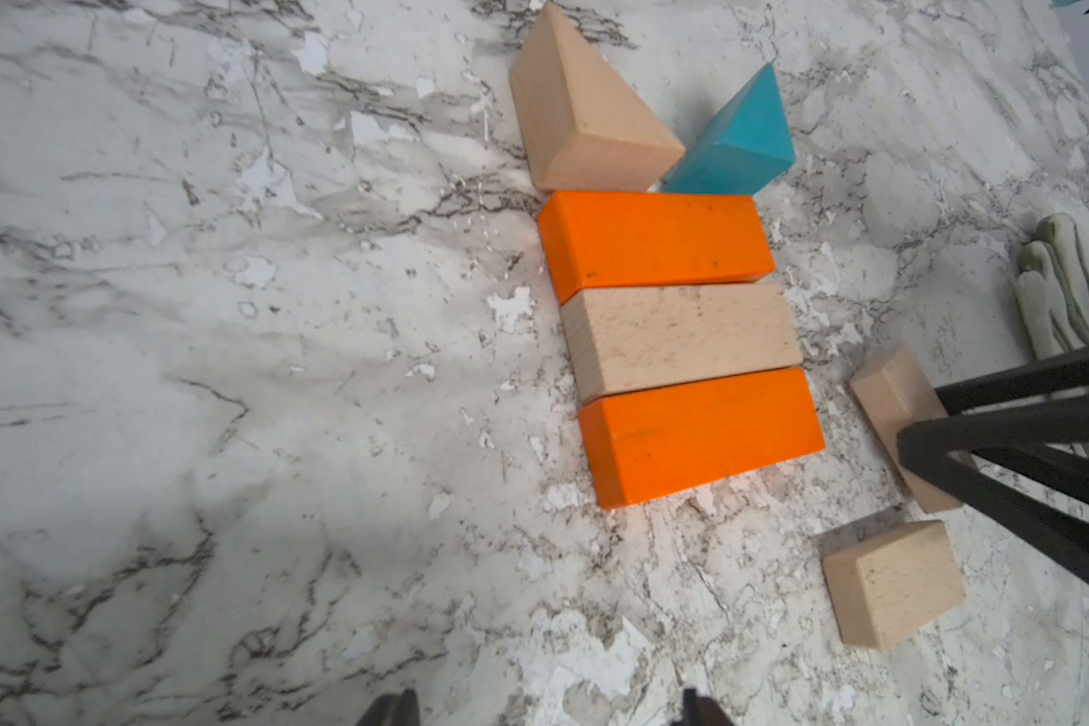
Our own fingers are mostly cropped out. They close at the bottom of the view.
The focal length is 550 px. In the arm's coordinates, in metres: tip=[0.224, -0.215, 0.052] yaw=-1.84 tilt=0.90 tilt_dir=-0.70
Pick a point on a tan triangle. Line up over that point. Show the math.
Tan triangle: at (594, 139)
Where the gripper would land: (454, 681)
Gap right in the picture ≈ 0.023 m
Gap up in the picture ≈ 0.133 m
Picture right, in the arm's axes = (cos(yaw), sin(yaw)) = (cos(-1.84), sin(-1.84)) = (-0.266, -0.964)
Picture up, in the arm's axes = (-sin(yaw), cos(yaw)) = (0.964, -0.266)
Move = gap right · picture right + gap up · picture up = 0.023 · (-0.266, -0.964) + 0.133 · (0.964, -0.266) = (0.122, -0.058) m
New position = tip + move = (0.224, -0.215) + (0.122, -0.058) = (0.346, -0.273) m
Length of the move = √(0.122² + (-0.058)²) = 0.135 m
Lined up already (within 0.02 m)? 0.135 ≥ 0.02, so no
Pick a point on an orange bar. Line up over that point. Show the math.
Orange bar: at (671, 438)
Where the gripper would land: (454, 681)
Gap right in the picture ≈ 0.058 m
Gap up in the picture ≈ 0.058 m
Picture right, in the arm's axes = (cos(yaw), sin(yaw)) = (cos(-1.84), sin(-1.84)) = (-0.266, -0.964)
Picture up, in the arm's axes = (-sin(yaw), cos(yaw)) = (0.964, -0.266)
Move = gap right · picture right + gap up · picture up = 0.058 · (-0.266, -0.964) + 0.058 · (0.964, -0.266) = (0.040, -0.071) m
New position = tip + move = (0.224, -0.215) + (0.040, -0.071) = (0.264, -0.286) m
Length of the move = √(0.040² + (-0.071)²) = 0.081 m
Lined up already (within 0.02 m)? 0.081 ≥ 0.02, so no
